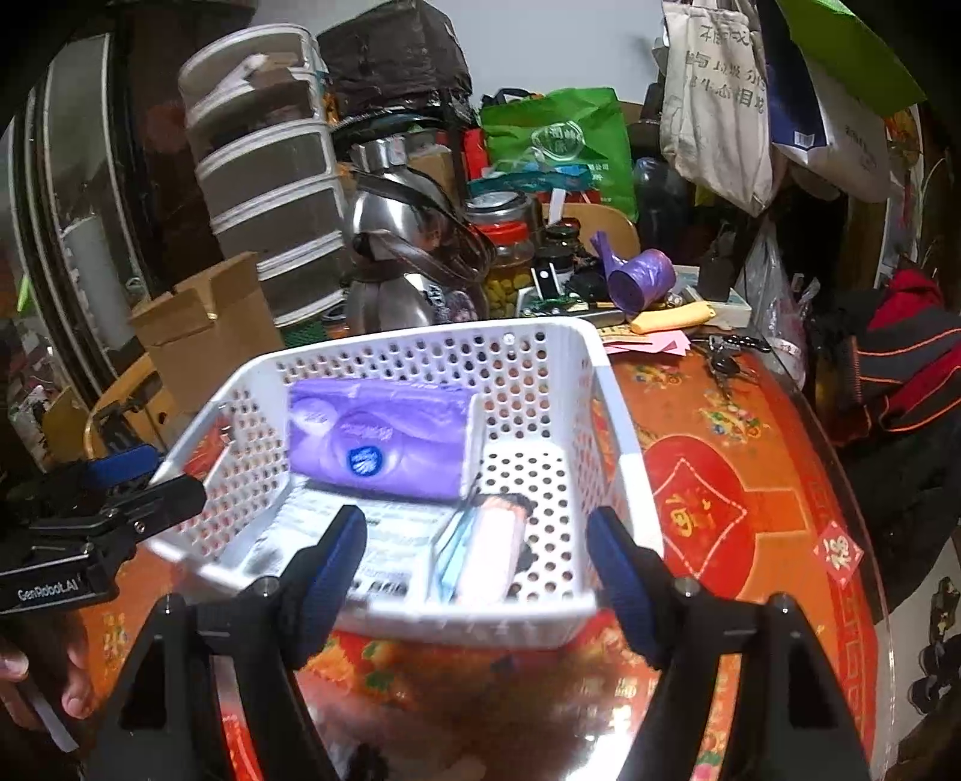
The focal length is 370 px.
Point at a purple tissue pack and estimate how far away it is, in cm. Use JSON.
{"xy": [379, 445], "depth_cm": 21.7}
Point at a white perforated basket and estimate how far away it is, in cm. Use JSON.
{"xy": [619, 433], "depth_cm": 16.2}
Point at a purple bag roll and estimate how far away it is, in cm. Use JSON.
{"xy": [640, 280], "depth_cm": 41.5}
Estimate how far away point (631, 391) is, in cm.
37.2
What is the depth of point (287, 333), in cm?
53.9
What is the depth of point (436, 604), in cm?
11.5
